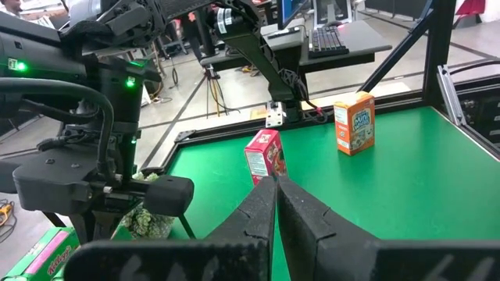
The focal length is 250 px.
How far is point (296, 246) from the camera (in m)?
0.074
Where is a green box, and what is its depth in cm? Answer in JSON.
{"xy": [37, 268], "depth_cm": 28.0}
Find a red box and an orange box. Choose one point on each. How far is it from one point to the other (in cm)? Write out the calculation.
Red box: pixel (264, 155), depth: about 45.8 cm
Orange box: pixel (355, 109), depth: about 51.8 cm
Offset across the image: about 21.0 cm
Depth offset = 51.8 - 45.8 = 6.0 cm
Distance = sqrt(offset across the image^2 + depth offset^2) = sqrt(21.0^2 + 6.0^2) = 21.8 cm
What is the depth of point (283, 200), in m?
0.087
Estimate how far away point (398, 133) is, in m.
0.594
